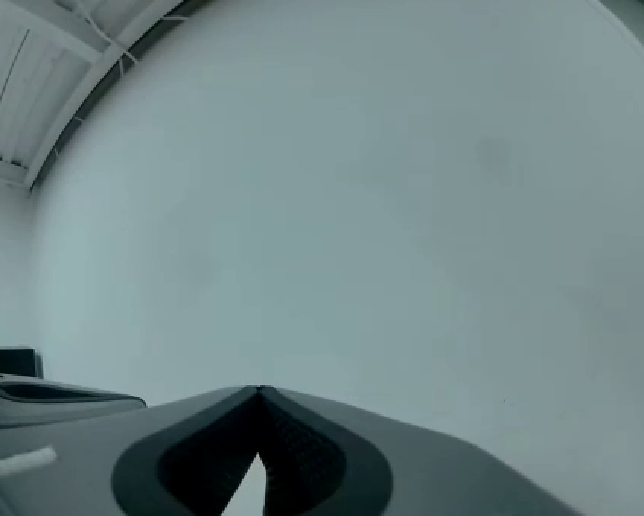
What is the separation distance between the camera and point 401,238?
1.220ft

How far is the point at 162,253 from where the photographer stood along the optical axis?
0.501 metres

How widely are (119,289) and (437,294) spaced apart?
824 mm

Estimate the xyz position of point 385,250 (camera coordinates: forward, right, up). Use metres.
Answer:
(0.375, 0.102, 0.013)

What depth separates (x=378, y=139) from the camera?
0.405 meters

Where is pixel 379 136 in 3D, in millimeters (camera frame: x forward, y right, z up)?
(405, 111, 218)

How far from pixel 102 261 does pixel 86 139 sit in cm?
103.4

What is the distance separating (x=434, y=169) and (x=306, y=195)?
22.3 centimetres

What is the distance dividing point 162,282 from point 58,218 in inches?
49.85

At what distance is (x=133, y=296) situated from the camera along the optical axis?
0.512 meters

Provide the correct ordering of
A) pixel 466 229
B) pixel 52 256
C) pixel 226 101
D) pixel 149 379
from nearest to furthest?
pixel 466 229 < pixel 149 379 < pixel 226 101 < pixel 52 256

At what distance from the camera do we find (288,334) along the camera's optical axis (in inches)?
15.35

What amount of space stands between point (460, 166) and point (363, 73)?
0.909 ft

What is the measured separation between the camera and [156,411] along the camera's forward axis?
53 millimetres

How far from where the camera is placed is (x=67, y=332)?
622 mm

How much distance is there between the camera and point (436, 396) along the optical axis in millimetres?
320

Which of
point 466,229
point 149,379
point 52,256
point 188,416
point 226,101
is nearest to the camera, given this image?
point 188,416

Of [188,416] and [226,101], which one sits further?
[226,101]

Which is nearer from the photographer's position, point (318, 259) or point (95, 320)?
point (318, 259)

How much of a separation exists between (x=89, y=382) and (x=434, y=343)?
3.753ft

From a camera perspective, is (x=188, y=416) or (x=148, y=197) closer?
(x=188, y=416)

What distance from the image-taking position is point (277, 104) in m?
0.475

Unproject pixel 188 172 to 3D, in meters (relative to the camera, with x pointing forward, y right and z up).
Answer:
(0.519, -0.337, 0.233)
